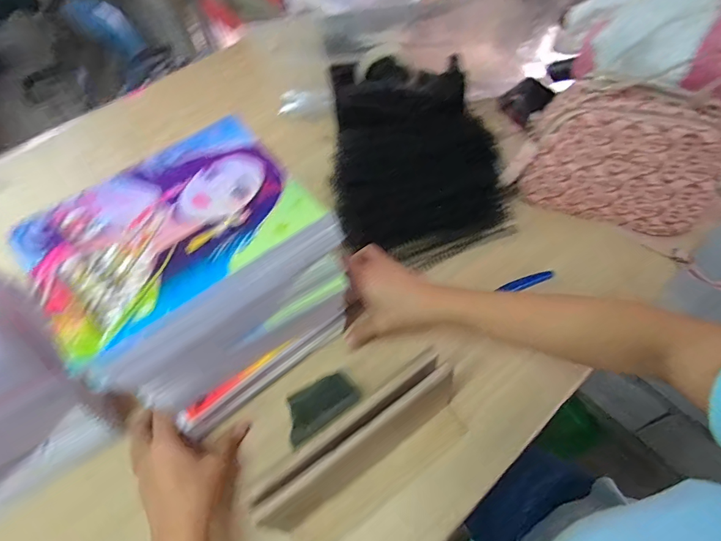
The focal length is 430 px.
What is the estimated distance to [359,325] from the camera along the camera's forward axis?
18.63 inches

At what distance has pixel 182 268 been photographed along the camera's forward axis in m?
0.322

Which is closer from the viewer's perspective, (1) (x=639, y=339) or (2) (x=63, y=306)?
(2) (x=63, y=306)

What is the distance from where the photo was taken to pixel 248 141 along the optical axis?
38.5cm

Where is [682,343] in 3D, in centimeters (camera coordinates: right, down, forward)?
(25.7, 5.9, 32.4)

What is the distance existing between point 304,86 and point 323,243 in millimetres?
498

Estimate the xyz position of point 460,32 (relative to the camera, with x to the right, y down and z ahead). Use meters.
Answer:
(0.166, -0.388, 0.734)

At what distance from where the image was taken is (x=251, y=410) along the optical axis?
462 millimetres

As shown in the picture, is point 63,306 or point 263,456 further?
point 263,456

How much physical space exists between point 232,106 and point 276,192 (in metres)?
0.505

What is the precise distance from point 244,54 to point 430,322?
1.873 feet

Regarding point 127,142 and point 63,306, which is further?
point 127,142

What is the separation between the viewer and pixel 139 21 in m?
2.313

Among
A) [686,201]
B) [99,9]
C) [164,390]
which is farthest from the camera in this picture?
[99,9]

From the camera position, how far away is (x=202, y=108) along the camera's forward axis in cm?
78.7

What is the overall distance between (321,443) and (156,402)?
0.148 metres

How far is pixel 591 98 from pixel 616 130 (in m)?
0.049

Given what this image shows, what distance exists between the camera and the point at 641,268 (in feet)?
1.779

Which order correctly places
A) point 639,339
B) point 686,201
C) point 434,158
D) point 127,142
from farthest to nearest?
point 127,142
point 434,158
point 686,201
point 639,339

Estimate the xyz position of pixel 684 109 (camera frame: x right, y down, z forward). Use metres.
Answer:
(0.358, -0.177, 0.468)

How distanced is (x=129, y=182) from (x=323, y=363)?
250mm

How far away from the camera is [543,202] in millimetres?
589

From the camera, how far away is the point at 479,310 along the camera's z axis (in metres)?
0.415
